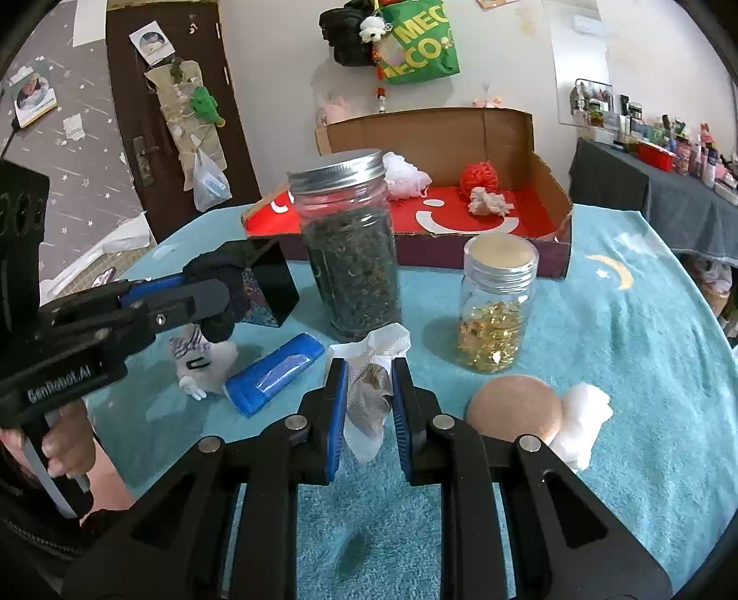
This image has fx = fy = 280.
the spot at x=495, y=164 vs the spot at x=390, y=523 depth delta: 29 centimeters
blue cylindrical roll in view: YES
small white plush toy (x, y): x=203, y=365
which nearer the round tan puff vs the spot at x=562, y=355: the round tan puff
